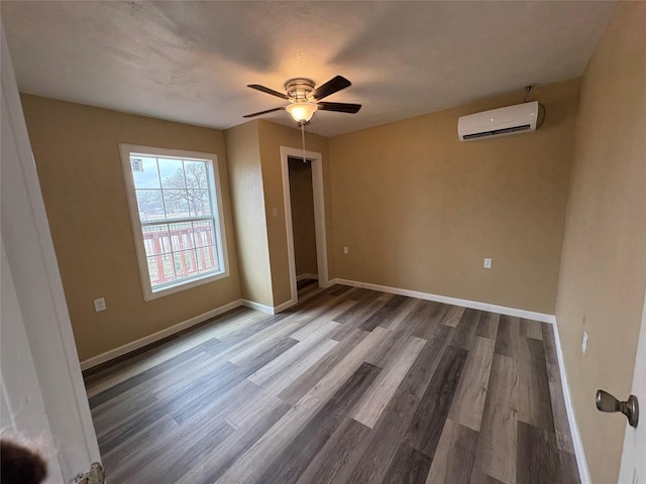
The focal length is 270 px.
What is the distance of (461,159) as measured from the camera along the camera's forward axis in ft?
9.91

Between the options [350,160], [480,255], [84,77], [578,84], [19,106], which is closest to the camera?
[19,106]

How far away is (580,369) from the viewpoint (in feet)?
5.11

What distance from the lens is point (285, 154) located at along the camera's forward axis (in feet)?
11.1

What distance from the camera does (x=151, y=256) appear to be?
2.89 m

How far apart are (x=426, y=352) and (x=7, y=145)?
2700 mm

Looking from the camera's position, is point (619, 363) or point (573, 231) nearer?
point (619, 363)

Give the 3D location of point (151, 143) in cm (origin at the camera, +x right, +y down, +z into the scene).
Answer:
(-178, -102, 279)

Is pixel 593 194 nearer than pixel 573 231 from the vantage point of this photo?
Yes

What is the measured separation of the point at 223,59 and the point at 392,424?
103 inches

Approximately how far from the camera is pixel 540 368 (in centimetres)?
213

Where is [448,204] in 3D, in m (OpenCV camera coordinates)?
(1.49, -0.45, 3.19)

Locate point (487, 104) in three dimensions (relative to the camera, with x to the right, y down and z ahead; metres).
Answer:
(1.69, -1.42, 2.76)

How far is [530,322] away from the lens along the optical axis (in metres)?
2.83

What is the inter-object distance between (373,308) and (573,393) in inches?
77.7

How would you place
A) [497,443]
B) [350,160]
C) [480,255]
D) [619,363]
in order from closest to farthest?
1. [619,363]
2. [497,443]
3. [480,255]
4. [350,160]

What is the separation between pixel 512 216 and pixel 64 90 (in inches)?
163

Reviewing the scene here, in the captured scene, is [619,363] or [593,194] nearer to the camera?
[619,363]

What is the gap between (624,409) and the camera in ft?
2.01

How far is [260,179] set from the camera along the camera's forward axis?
124 inches

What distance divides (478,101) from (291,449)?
345cm

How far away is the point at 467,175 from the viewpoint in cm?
302

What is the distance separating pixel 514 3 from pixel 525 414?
2385mm
